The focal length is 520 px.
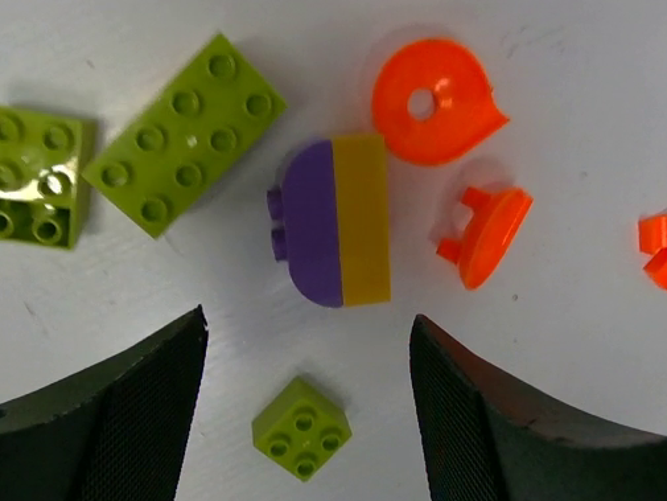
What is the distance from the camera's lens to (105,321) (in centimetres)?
21.5

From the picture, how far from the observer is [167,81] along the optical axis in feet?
0.644

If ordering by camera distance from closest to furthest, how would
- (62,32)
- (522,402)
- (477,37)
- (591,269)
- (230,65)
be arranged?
(522,402)
(230,65)
(62,32)
(477,37)
(591,269)

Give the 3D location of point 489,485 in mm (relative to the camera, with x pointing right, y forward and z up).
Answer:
(23, 76, -35)

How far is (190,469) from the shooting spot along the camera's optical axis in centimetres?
23.8

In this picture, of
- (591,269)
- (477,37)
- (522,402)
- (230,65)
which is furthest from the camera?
(591,269)

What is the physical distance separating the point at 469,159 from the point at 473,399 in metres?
0.157

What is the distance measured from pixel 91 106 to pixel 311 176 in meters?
0.089

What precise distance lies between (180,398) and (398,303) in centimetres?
13.0

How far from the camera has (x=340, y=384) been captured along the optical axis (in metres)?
0.241

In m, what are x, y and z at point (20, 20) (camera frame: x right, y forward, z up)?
(-0.112, 0.183, 0.082)

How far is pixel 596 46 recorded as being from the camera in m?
0.222

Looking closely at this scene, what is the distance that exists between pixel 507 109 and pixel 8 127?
19.3 cm

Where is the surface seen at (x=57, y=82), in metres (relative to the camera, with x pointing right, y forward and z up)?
(-0.103, 0.190, 0.062)

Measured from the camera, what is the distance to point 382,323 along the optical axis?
0.777 feet

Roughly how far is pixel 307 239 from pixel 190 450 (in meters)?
0.121

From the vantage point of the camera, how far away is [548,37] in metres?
0.218

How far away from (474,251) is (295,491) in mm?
146

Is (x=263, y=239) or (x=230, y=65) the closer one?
(x=230, y=65)

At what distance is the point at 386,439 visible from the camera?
0.829 ft

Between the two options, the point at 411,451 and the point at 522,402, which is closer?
the point at 522,402

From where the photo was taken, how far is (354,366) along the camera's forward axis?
0.240m

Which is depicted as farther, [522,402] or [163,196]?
[163,196]
